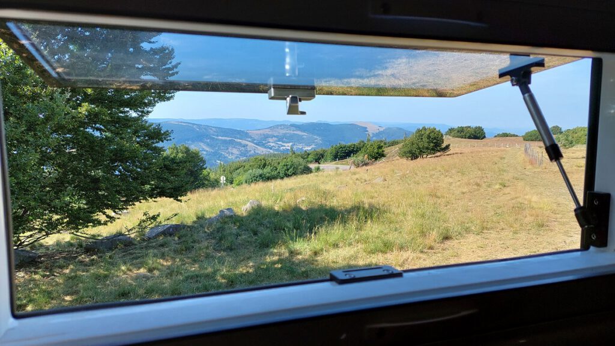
In the real world, the longest dimension of the window latch at (364, 274) is about 3.6 in.
The distance from the camera to the window latch at (364, 274) is 19.3 in.
Measured end to end, the open window pane at (253, 65) is approximately 27.7 in.
